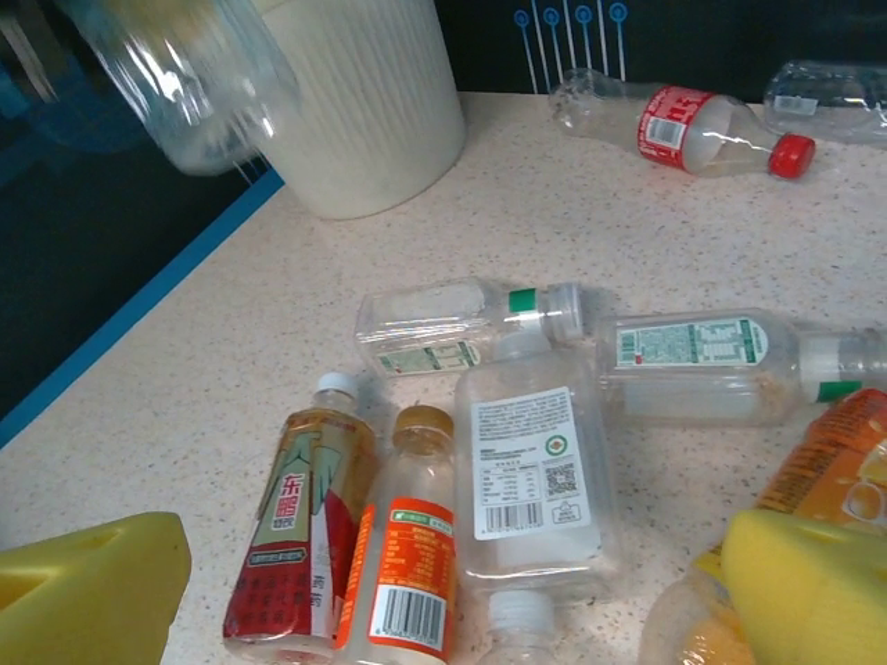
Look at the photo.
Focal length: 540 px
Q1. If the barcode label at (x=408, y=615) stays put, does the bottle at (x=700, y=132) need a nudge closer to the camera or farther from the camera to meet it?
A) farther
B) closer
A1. B)

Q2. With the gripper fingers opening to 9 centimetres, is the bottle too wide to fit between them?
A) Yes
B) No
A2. B)

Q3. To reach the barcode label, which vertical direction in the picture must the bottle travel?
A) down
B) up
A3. A)

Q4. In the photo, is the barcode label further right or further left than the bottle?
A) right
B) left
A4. B)

